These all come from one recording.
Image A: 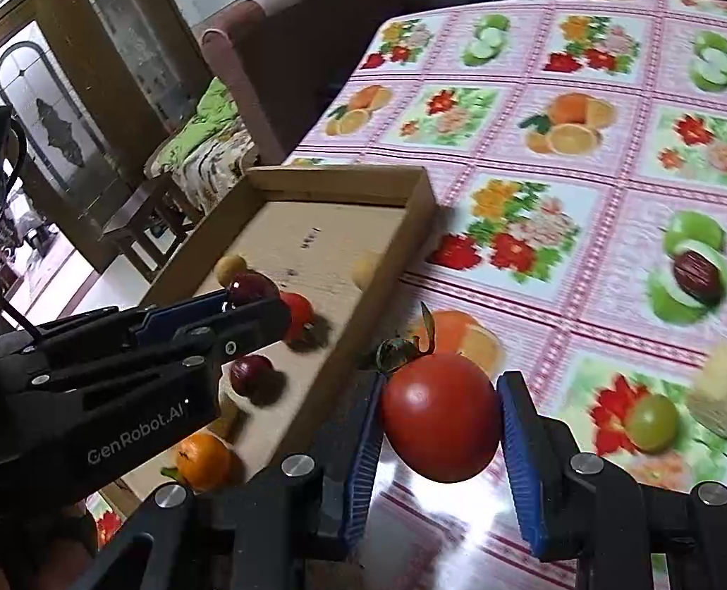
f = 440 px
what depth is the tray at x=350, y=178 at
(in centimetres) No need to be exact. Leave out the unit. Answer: 34
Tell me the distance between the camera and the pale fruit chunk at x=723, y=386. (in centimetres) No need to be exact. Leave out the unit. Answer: 13
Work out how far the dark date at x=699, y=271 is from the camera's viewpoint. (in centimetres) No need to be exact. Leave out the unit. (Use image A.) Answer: 18
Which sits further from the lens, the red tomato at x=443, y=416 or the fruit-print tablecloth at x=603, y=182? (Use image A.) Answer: fruit-print tablecloth
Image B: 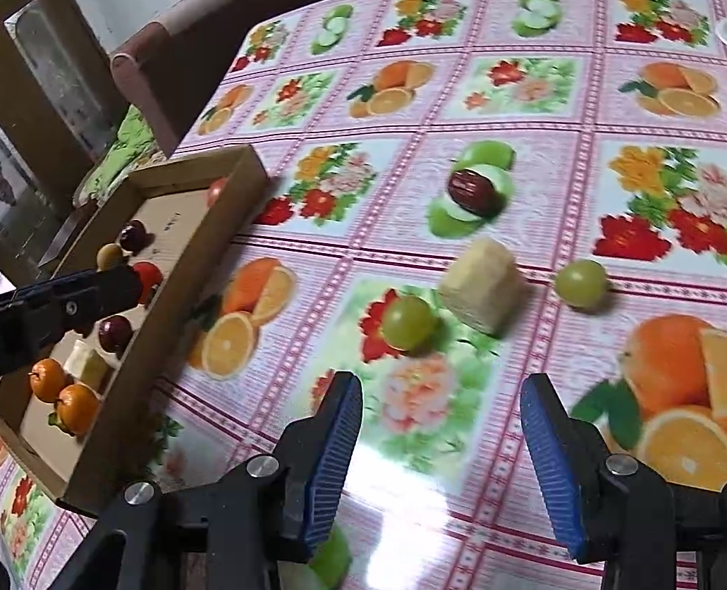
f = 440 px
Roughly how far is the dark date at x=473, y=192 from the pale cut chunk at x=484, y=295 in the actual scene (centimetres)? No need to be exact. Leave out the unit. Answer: 8
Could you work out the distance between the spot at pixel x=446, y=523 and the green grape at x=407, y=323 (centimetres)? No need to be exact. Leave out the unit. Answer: 9
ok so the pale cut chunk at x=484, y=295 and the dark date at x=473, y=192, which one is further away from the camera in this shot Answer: dark date
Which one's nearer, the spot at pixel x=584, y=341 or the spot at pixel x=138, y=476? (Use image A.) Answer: spot at pixel x=584, y=341
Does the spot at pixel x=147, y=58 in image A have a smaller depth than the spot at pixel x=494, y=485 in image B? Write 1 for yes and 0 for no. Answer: 0
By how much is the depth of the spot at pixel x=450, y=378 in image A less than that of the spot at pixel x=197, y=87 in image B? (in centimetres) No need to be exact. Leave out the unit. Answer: 119
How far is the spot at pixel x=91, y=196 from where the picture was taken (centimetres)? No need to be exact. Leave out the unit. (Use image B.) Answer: 204
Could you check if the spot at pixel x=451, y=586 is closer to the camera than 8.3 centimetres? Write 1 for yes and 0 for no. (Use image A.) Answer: 0
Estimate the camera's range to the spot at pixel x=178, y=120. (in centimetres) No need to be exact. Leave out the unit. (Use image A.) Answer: 296
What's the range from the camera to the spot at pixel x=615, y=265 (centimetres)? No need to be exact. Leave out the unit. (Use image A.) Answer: 22
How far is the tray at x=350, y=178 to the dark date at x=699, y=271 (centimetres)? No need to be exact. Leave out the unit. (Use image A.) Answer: 26
